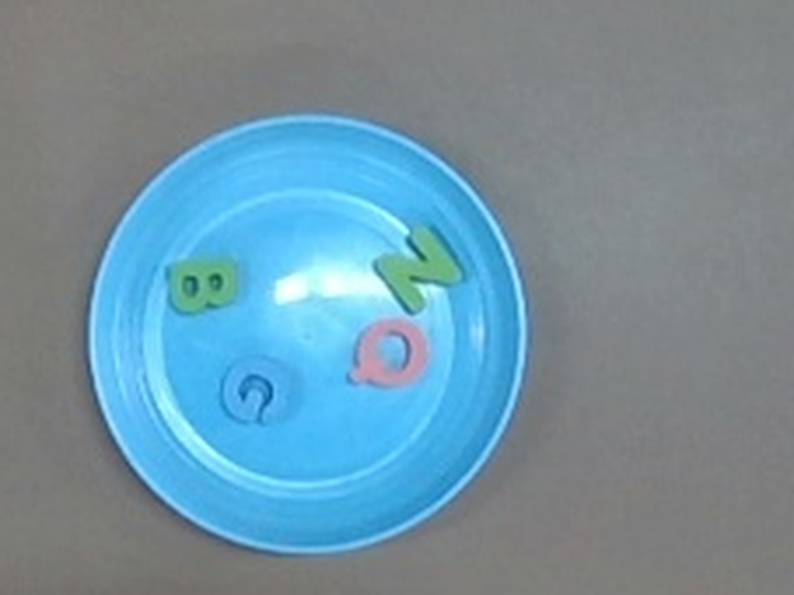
Query: What's the camera's distance to the blue plate? Reply in plain English.
Result: From the look of it, the blue plate is 25.0 inches from the camera.
Query: How wide must the gripper open to fit around the blue plate? Reply in plain English.
Result: The physical width of the blue plate comes out to 7.8 inches.
